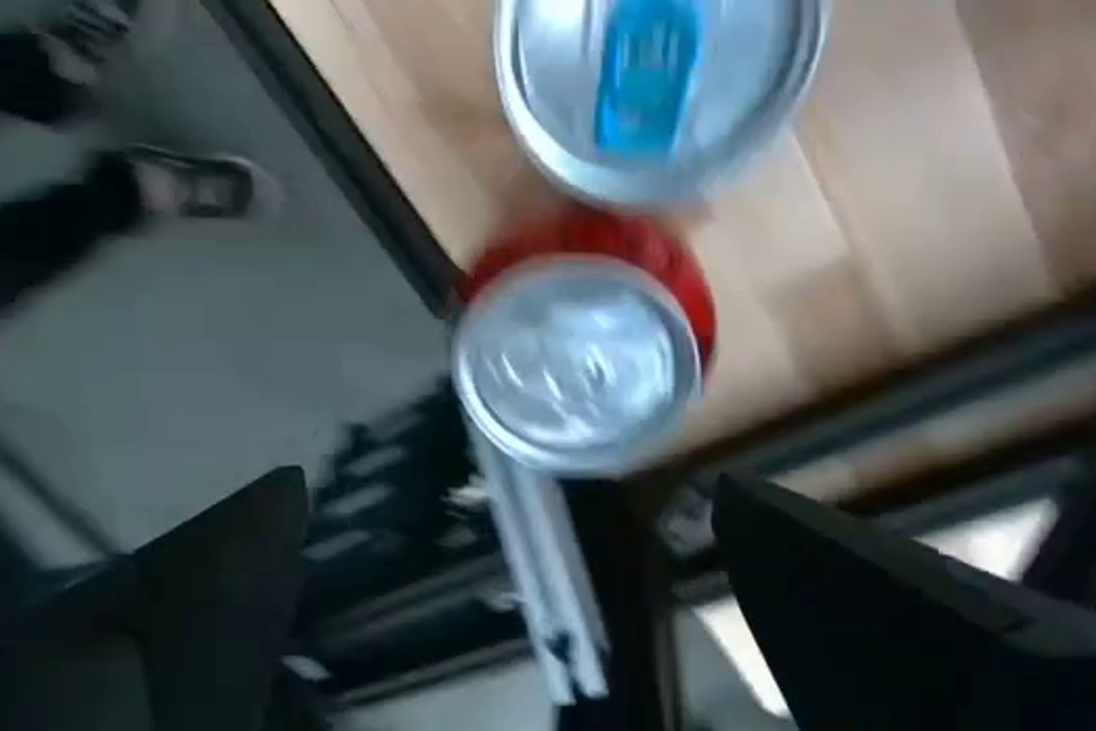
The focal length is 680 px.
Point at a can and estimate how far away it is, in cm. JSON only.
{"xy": [706, 103], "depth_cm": 11.1}
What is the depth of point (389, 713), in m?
0.426
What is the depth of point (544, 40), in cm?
11.2
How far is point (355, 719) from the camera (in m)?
0.432
